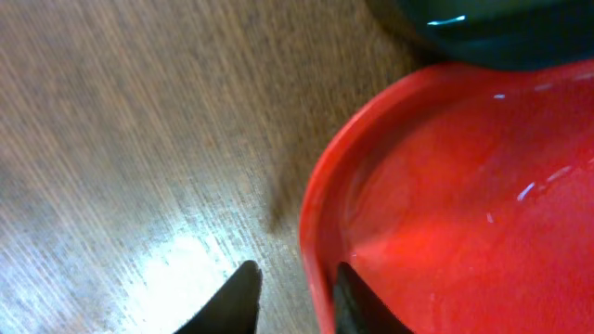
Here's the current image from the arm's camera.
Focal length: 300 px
Find the distance between the spot at (394, 280) and the camera.
About 4.2 inches from the camera.
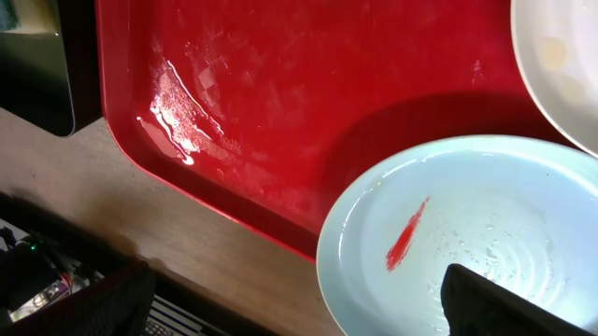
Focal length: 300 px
Find the distance between the spot at (261, 180) and the camera.
About 9.3 inches from the camera.
